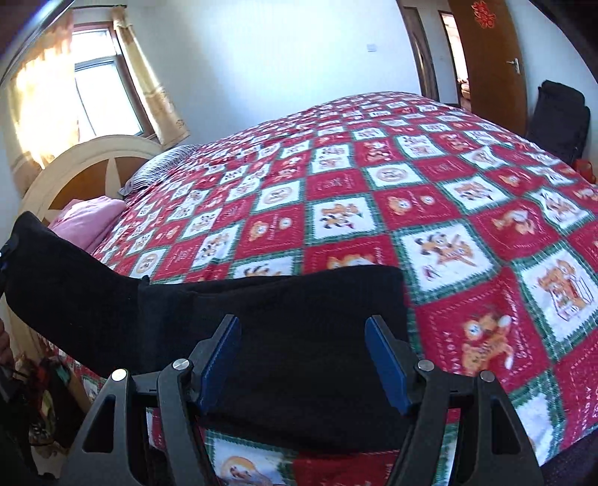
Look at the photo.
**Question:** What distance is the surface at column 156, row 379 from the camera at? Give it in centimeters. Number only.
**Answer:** 6.4

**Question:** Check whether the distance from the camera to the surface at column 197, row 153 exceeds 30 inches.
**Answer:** Yes

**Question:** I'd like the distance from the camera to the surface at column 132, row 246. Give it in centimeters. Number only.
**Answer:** 45.7

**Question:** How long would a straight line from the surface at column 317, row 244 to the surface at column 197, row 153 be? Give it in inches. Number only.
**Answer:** 54.1

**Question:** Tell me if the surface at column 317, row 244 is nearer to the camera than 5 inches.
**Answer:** No

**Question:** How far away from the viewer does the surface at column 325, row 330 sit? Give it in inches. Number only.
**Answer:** 6.5

